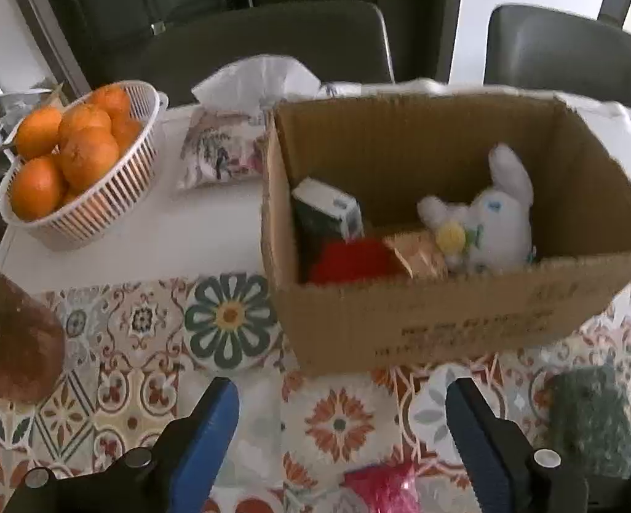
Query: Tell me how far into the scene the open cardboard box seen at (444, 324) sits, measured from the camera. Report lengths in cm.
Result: 20.8
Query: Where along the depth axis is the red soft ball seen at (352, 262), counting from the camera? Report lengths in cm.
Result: 26.1
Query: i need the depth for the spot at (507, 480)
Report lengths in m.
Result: 0.063
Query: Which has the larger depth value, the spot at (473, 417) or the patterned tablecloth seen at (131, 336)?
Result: patterned tablecloth seen at (131, 336)
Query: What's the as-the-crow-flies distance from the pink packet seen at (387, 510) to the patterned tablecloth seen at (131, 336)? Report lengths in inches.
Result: 10.9
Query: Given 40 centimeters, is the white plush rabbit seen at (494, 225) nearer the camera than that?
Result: yes
